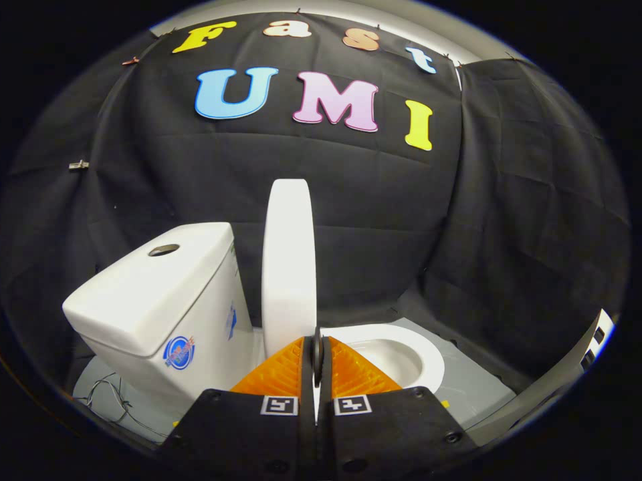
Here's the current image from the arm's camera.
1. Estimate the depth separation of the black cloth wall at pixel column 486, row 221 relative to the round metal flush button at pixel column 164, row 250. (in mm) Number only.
609
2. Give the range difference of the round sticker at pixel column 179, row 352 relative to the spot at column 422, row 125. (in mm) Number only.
-694
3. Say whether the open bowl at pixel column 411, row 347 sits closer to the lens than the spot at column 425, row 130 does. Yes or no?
yes
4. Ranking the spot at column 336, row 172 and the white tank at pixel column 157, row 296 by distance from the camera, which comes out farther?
spot at column 336, row 172
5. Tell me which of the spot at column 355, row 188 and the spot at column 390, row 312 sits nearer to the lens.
spot at column 355, row 188
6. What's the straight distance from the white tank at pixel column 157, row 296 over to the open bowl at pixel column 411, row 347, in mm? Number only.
498
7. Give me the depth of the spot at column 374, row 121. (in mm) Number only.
756
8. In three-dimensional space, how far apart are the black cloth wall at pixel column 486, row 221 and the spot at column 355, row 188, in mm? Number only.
675
